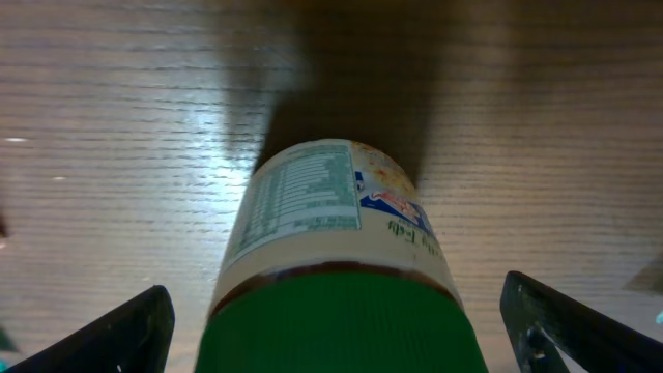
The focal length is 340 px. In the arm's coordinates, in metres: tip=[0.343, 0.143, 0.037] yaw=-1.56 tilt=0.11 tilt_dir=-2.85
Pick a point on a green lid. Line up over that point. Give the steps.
Green lid: pixel (350, 321)
Going straight down, the gripper lands at: (325, 209)
Error right in the picture ≈ 0.003 m
Error up in the picture ≈ 0.028 m (measured parallel to the ground, though from here the point appears below the landing spot)
Picture right, in the arm's axes = (cos(yaw), sin(yaw)) = (cos(-1.56), sin(-1.56)) = (0.011, -1.000)
Picture up, in the arm's axes = (-sin(yaw), cos(yaw)) = (1.000, 0.011)
Move = error right × picture right + error up × picture up = 0.003 × (0.011, -1.000) + 0.028 × (1.000, 0.011) = (0.028, -0.003) m
Target = tip + move = (0.343, 0.143) + (0.028, -0.003) = (0.371, 0.140) m
Length of the move = √(0.028² + (-0.003)²) = 0.028 m
Lined up already (within 0.02 m)? 0.028 ≥ 0.02, so no
